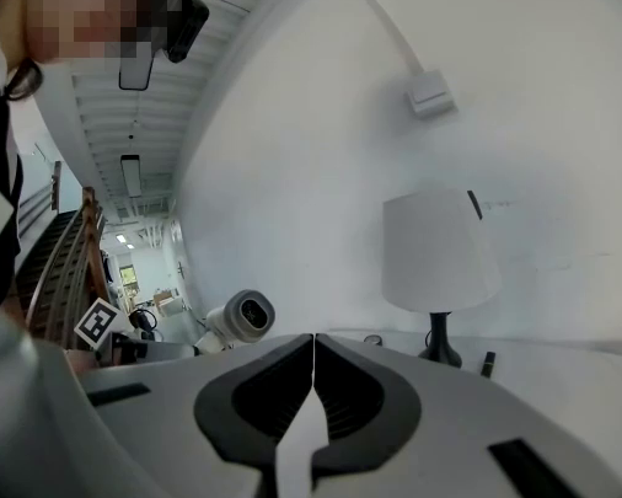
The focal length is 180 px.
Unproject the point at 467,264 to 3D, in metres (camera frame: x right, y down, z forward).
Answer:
(0.211, 0.023, 0.206)

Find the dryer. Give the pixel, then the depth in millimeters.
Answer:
(239, 317), 221 millimeters

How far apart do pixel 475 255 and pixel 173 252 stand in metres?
5.393

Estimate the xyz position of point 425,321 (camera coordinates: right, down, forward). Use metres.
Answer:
(0.304, 0.195, 0.430)

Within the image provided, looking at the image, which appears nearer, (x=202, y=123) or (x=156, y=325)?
(x=202, y=123)

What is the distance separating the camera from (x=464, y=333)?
362mm

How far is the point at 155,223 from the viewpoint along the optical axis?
4244 mm

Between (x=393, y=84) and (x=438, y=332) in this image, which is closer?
(x=438, y=332)

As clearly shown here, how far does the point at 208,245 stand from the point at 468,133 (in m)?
1.949

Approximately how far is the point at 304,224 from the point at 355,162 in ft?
0.949

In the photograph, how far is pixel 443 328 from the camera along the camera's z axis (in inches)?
12.02

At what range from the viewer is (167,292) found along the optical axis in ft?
14.826

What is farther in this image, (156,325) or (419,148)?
(156,325)

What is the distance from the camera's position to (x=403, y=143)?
0.384 meters

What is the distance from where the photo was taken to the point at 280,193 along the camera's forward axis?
74.1 centimetres

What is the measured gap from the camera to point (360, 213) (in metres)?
0.510

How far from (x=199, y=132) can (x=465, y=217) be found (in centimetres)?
208.7

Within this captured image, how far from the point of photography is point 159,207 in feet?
13.803
